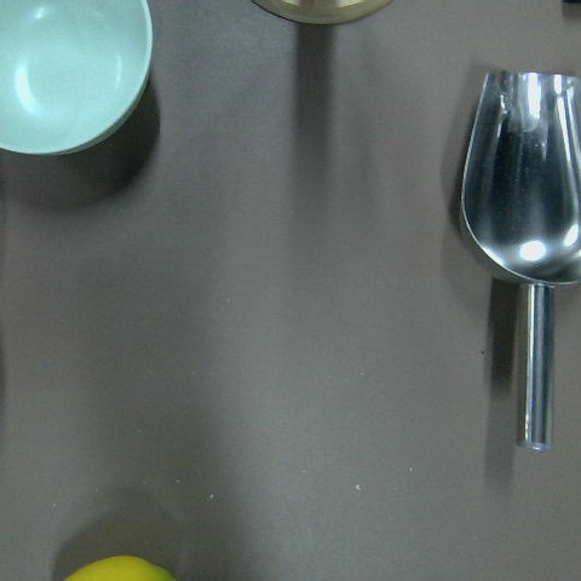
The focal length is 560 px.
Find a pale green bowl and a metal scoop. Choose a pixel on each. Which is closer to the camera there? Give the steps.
Pale green bowl: pixel (35, 75), depth: about 37.6 cm
Metal scoop: pixel (539, 217), depth: about 34.1 cm
Comparison: 34.1 < 37.6
Closer to the camera: metal scoop
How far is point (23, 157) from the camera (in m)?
0.381
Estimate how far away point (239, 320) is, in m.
0.374
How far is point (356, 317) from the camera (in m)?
0.371
